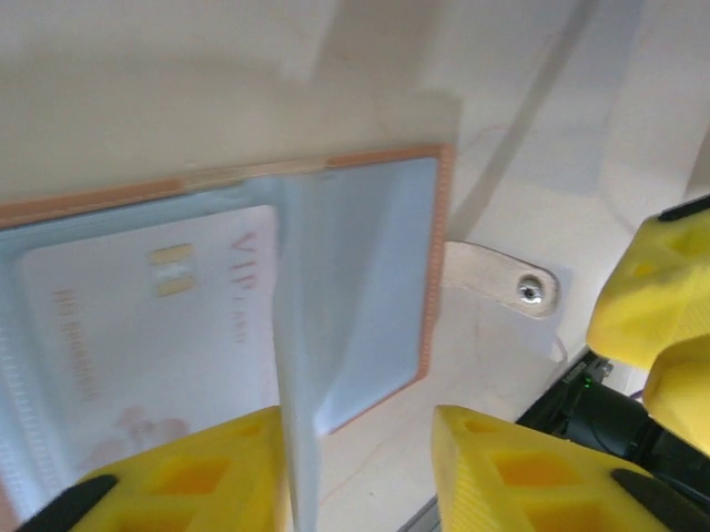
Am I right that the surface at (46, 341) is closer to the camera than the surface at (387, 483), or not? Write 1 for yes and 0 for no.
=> 1
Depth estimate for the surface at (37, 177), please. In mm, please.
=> 82
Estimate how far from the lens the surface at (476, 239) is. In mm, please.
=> 205
